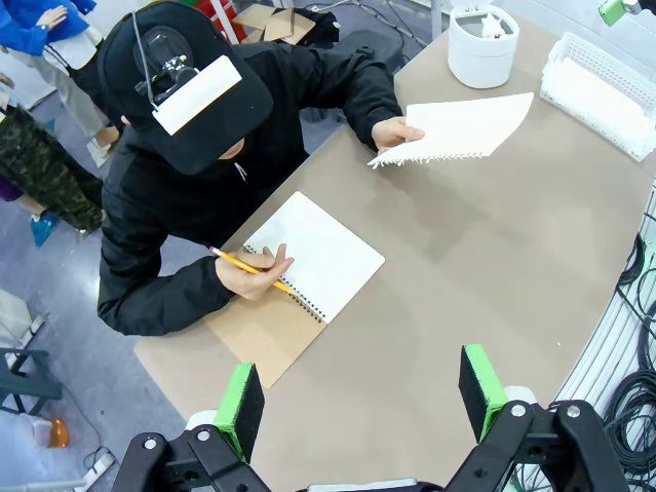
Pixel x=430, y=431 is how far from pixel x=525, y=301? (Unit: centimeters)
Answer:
Measured point to point, pixel x=525, y=301 and pixel x=430, y=431 are 24.8 centimeters apart.
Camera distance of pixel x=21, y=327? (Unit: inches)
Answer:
Seen from the camera, pixel x=21, y=327 lies at a depth of 62.6 inches.
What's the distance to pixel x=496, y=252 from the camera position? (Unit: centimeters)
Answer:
Measured from the camera, pixel x=496, y=252 is 56.3 centimeters away.
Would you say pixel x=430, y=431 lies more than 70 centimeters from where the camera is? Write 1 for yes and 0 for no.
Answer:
0
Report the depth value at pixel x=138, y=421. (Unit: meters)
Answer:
The range from the camera to pixel x=138, y=421 is 1.395 meters.
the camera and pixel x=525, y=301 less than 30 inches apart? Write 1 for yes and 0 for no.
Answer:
1
